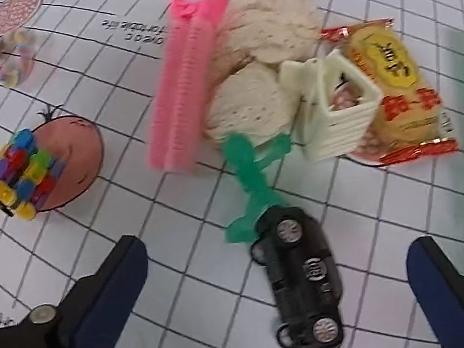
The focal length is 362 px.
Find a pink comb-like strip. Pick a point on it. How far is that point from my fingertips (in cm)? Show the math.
Where the fingertips would meet: at (274, 237), depth ≈ 13.1 cm
Pink comb-like strip: at (186, 80), depth ≈ 17.5 cm
Ahead = object depth − fingertip depth = 17.5 − 13.1 = 4.4 cm
Right of the fingertips ≈ -4.4 cm
Down from the fingertips ≈ -6.6 cm
Total distance = √(ahead² + right² + down²) = √(4.4² + (-4.4)² + (-6.6)²) = 9.1 cm
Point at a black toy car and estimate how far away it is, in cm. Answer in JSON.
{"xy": [304, 288], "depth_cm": 13.6}
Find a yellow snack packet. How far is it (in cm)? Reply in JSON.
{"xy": [403, 98], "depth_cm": 18.9}
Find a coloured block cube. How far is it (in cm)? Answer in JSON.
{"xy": [23, 174], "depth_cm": 15.4}
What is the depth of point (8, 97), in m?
0.208
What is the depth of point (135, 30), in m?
0.240
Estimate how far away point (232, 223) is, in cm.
16.9
